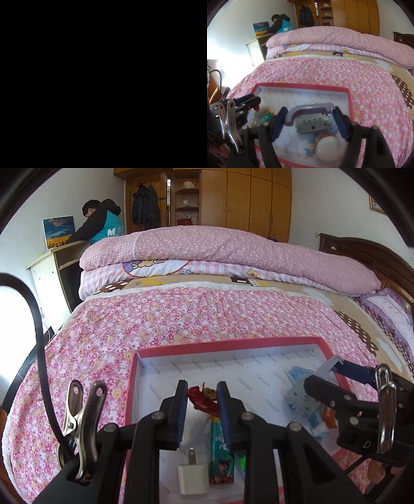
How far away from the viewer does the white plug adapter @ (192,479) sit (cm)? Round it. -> 10 cm.
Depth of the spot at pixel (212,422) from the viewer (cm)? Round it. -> 15 cm.
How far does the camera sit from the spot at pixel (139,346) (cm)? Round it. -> 23 cm.
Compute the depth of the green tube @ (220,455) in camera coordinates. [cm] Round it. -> 12 cm.
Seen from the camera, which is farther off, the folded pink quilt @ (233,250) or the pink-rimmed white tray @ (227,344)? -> The folded pink quilt.
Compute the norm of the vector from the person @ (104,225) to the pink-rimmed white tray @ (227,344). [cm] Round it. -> 146 cm.
